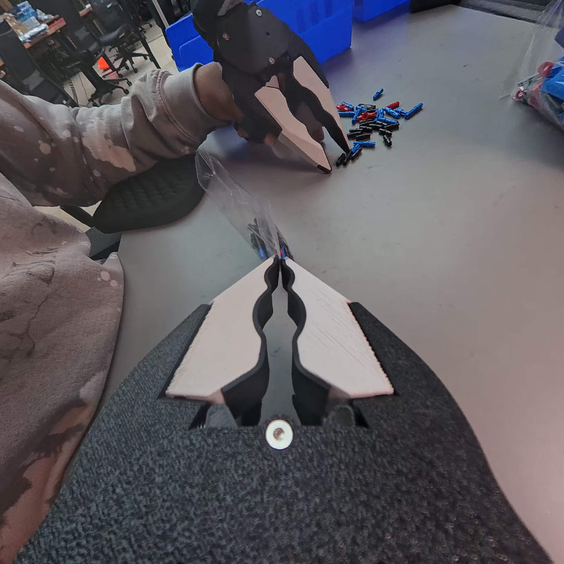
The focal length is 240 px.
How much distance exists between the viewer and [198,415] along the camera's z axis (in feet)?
0.194

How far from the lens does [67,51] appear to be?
300.4 centimetres

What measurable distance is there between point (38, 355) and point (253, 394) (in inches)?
8.16

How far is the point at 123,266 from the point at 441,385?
32.7 centimetres

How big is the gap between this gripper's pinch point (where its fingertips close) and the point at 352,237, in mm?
88

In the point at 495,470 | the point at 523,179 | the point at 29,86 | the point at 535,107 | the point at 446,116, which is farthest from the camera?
the point at 29,86

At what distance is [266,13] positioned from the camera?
225 mm

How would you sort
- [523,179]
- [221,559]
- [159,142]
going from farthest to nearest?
[159,142] → [523,179] → [221,559]

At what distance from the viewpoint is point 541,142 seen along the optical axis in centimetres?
20.0

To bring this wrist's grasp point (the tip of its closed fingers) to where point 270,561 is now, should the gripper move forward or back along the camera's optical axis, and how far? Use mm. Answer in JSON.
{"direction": "back", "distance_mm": 116}

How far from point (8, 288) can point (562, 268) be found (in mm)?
376

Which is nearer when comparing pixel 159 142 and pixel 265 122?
pixel 265 122

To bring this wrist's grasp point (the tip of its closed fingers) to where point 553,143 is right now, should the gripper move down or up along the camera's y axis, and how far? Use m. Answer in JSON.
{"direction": "up", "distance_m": 0.100}

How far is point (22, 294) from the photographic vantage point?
0.178 m

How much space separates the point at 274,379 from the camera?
167mm

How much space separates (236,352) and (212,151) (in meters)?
0.382

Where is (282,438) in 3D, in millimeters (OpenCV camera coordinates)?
(0, 35, 54)

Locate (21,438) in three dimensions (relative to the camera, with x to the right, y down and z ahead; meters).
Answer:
(-0.173, 0.104, 0.157)

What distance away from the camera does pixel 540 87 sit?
194 mm

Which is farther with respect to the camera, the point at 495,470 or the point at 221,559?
the point at 495,470

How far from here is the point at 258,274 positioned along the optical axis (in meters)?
0.114

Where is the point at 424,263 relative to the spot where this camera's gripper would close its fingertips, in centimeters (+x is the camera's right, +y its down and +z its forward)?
(10.8, 0.0, 2.5)

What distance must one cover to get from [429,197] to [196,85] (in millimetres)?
283

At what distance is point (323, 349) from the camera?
7.6 cm

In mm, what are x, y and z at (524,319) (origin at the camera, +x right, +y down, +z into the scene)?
(146, 22, 142)

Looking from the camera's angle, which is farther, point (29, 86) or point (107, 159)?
point (29, 86)

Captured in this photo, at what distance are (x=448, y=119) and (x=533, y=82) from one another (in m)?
0.061
